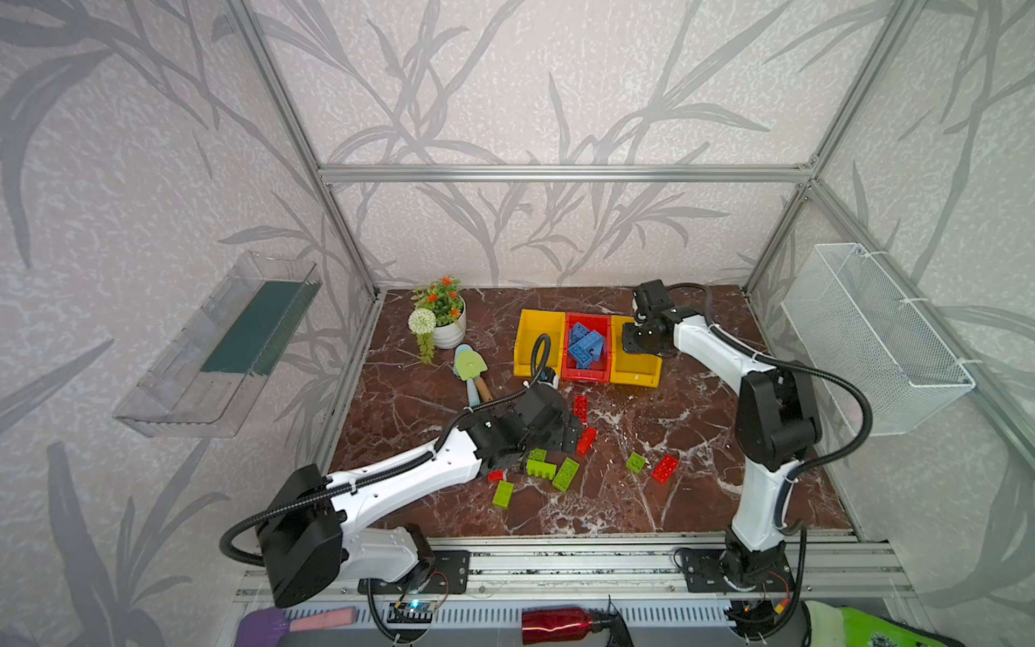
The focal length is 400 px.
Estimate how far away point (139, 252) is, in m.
0.557
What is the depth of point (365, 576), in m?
0.559
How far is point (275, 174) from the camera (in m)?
0.842
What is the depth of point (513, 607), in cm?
71.7
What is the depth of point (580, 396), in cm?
99.5
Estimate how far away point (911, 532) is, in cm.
73.8
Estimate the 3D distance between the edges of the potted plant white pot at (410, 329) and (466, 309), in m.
0.148
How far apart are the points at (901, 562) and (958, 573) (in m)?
0.118
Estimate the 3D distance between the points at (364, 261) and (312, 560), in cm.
93.1
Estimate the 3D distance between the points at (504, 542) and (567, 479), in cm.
17.6
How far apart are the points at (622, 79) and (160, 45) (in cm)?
77.9
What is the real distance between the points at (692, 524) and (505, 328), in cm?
66.5
